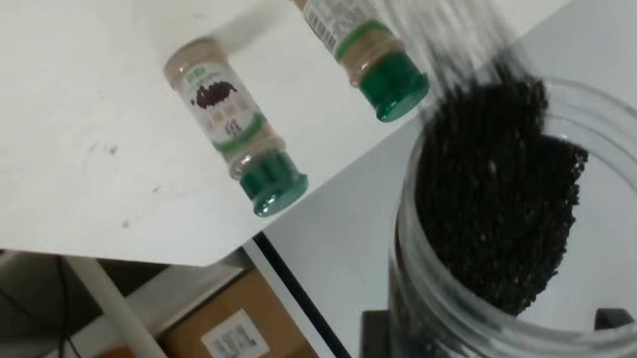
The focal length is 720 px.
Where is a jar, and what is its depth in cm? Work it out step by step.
Position in the image: (199, 73)
Opposite edges: (183, 47), (287, 205)
Span in pixels = √((287 − 183)² + (205 − 47)²) = 189 px
Physical span ≈ 10.7 cm
Depth = focal length × physical span ÷ span in pixels = 720 × 10.7 ÷ 189 = 40.8 cm
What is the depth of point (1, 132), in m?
0.378
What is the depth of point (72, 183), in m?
0.474
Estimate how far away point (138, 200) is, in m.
0.562
